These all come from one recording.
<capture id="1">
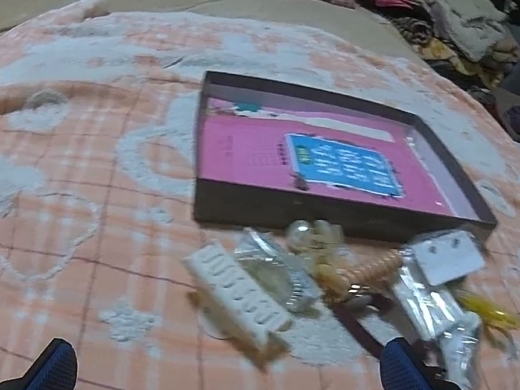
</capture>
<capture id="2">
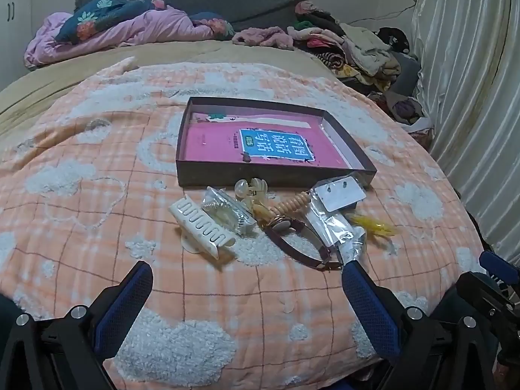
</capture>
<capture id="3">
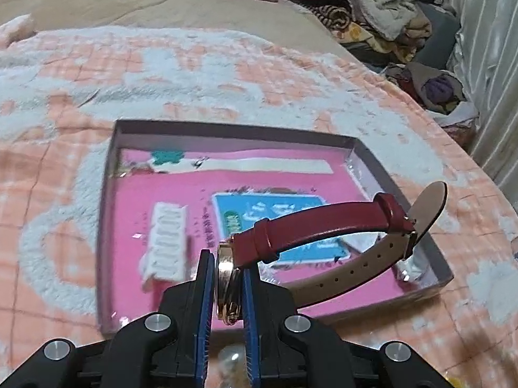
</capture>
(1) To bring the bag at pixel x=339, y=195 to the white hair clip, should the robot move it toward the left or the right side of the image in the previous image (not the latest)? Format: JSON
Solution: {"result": "left"}
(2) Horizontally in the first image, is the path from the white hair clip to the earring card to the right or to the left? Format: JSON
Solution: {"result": "right"}
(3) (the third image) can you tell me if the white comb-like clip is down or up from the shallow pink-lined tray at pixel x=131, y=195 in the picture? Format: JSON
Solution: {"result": "down"}
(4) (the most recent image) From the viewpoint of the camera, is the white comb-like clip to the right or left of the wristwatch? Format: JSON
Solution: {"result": "left"}
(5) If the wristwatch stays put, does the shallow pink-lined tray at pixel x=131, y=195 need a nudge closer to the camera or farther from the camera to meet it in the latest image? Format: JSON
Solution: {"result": "closer"}
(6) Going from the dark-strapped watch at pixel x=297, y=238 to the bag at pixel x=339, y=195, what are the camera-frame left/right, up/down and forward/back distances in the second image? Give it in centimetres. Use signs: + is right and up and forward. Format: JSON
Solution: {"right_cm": 5.9, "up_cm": 5.2, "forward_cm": 1.1}
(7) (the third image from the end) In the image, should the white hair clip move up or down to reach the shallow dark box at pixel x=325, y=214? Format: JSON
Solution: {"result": "up"}
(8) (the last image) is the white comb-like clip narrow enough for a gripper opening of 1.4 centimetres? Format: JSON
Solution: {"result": false}
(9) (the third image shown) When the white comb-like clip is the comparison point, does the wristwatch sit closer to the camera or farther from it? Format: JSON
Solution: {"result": "closer"}
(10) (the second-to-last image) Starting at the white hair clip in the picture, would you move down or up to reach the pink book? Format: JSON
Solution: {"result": "up"}
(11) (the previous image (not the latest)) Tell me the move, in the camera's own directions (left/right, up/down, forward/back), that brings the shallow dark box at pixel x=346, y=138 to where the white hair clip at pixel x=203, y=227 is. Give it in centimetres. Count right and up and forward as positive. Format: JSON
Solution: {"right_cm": -23.8, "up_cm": -14.9, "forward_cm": -18.6}
